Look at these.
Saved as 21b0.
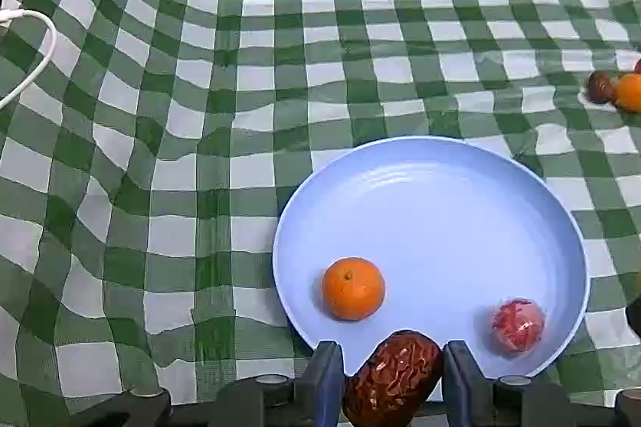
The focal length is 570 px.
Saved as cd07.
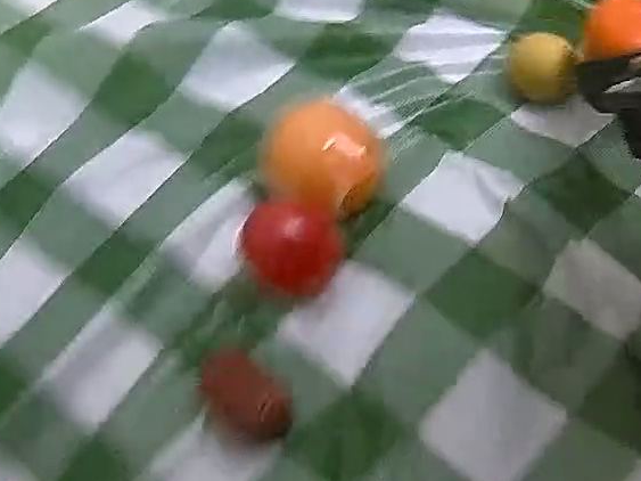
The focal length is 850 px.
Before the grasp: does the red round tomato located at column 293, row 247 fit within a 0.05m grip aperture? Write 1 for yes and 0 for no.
1
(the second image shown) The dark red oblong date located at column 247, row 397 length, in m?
0.032m.
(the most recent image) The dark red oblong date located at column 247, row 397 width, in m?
0.022m.
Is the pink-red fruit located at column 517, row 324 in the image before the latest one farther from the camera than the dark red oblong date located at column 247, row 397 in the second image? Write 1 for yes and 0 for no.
1
